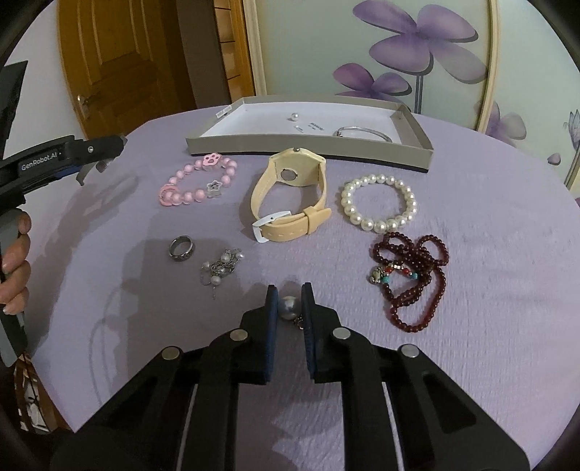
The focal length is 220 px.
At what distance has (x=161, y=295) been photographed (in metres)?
0.14

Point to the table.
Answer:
(489,290)

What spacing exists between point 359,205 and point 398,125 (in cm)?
21.6

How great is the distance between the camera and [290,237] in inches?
6.11

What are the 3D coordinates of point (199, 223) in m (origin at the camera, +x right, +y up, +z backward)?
(-0.076, 0.010, -0.178)

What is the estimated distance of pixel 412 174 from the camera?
0.667 ft

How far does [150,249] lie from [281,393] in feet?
0.49

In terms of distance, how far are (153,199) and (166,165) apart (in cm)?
7.9

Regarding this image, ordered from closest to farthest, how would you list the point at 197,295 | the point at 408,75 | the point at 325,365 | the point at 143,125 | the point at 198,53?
the point at 325,365 < the point at 197,295 < the point at 143,125 < the point at 408,75 < the point at 198,53

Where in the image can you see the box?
(308, 147)

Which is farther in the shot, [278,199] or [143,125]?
[143,125]

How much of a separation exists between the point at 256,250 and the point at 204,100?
2278 mm

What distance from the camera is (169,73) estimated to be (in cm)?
115.1

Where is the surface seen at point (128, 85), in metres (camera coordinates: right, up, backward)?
(-1.006, 0.931, -0.872)

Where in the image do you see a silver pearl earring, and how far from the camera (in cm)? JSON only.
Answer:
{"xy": [289, 307], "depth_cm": 11.8}

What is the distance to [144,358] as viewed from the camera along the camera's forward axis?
10.4 cm

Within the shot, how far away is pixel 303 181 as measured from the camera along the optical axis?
0.627 ft

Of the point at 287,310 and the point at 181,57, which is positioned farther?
the point at 181,57

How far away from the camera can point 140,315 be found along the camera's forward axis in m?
0.12

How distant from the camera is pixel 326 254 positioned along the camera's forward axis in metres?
0.15
